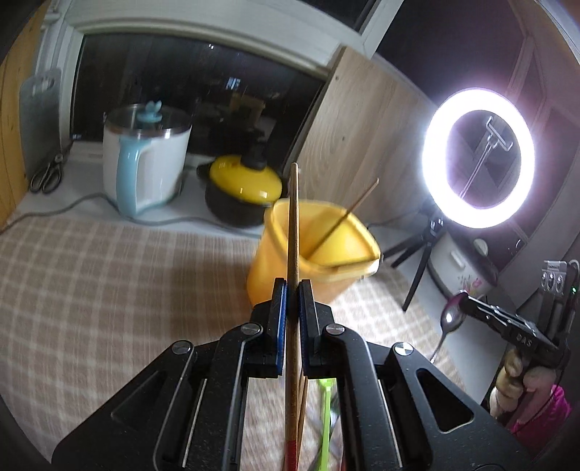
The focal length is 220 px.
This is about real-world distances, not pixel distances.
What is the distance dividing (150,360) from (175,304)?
86mm

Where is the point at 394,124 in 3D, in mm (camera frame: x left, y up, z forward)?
(-273, 275, 497)

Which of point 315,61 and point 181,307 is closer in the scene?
point 181,307

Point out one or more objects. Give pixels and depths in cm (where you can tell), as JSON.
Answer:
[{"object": "metal spoon", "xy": [451, 319], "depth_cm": 20.0}, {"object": "rice cooker", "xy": [464, 261], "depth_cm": 48.7}, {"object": "yellow-lidded pot", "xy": [243, 188], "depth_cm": 36.6}, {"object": "ring light", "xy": [479, 152]}, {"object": "checked cloth", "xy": [109, 290], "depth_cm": 21.4}, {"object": "yellow container", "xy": [326, 268], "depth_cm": 21.2}]

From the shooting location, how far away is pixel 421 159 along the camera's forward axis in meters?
0.60

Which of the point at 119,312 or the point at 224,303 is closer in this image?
the point at 119,312

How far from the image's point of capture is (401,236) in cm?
73.5

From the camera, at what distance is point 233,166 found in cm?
38.3

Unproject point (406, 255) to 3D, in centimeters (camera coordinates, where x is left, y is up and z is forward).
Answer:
(-27.7, -6.4, 48.3)

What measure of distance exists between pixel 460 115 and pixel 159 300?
20.98 inches

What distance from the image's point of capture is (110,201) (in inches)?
12.25

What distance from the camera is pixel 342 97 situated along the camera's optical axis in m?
0.42

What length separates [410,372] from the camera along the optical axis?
0.05 m

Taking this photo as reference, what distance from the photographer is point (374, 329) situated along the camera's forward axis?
1.178 feet

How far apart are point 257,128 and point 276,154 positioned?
94 millimetres

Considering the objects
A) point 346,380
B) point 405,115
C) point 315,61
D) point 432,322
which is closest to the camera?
point 346,380

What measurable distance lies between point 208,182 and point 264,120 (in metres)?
0.25

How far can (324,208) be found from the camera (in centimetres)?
31.5
